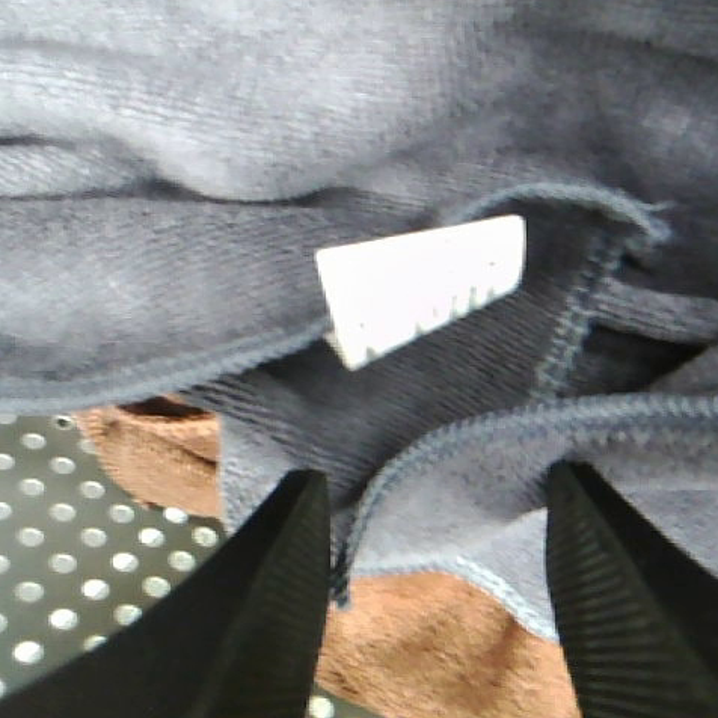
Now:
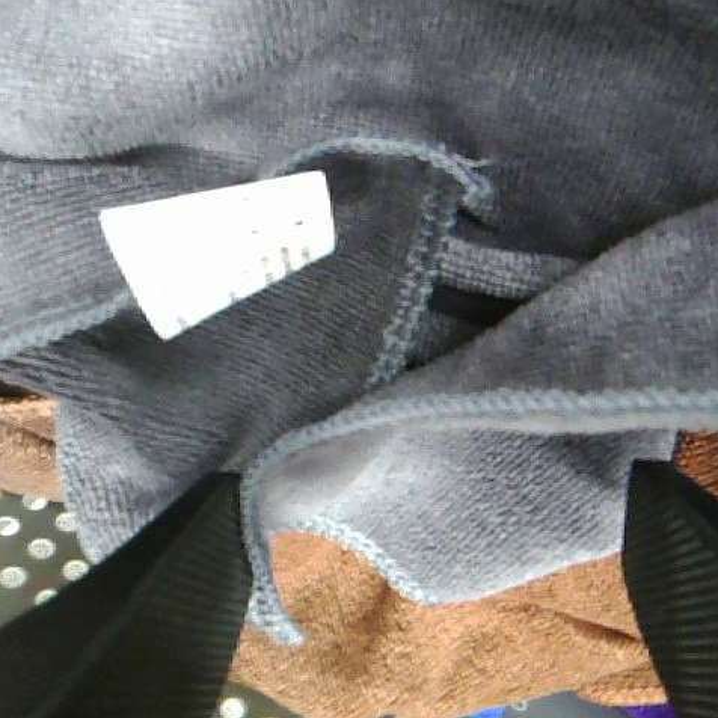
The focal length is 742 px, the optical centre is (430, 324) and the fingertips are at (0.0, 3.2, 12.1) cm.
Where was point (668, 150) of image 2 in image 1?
out of view
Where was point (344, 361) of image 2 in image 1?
[496, 396]
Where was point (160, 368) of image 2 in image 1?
[325, 397]
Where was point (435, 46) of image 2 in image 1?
[608, 95]
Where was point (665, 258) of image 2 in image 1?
out of view
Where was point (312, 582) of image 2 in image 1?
[438, 612]
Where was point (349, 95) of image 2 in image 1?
[517, 142]
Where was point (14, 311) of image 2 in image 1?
[211, 339]
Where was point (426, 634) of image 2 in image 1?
[554, 673]
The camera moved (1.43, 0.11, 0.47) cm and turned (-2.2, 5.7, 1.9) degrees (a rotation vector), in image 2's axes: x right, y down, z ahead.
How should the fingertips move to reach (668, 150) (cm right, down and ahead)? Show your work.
Same point in image 1: out of view, so can't triangulate
Estimated depth ≈ 11.7 cm
Right of the camera = (x - centre x) * depth / focal length = (668 - 430) * 11.7 / 742 = 3.8 cm
Down from the camera = (y - centre y) * depth / focal length = (150 - 324) * 11.7 / 742 = -2.7 cm
From the fingertips = (right, down, depth) - fingertips = (3.8, -2.7, 11.7) - (0.0, 3.2, 12.1) = (3.8, -5.9, -0.4) cm
Between the fingers? no
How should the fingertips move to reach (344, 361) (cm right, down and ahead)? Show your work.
Same point in image 1: (496, 396)
Lens distortion: small
Without the rotation = (496, 396) rotated by (2.2, -5.7, -1.9) degrees = (424, 366)
Disparity in x = 424 - 344 = 80 px
Pixels from centre = 424 - 430 = -6 px
Depth = (focal length * move right - pixels from centre * move ahead) / disparity = (742 * 1.43 - (-6) * 0.47) / 80 = (1061.06 - (-2.82)) / 80 = 1063.88 / 80 = 13.3 cm
Right of the camera = (x - centre x) * depth / focal length = (344 - 430) * 13.3 / 742 = -1.5 cm
Down from the camera = (y - centre y) * depth / focal length = (361 - 324) * 13.3 / 742 = 0.7 cm
From the fingertips = (right, down, depth) - fingertips = (-1.5, 0.7, 13.3) - (0.0, 3.2, 12.1) = (-1.5, -2.5, 1.2) cm
Between the fingers? no
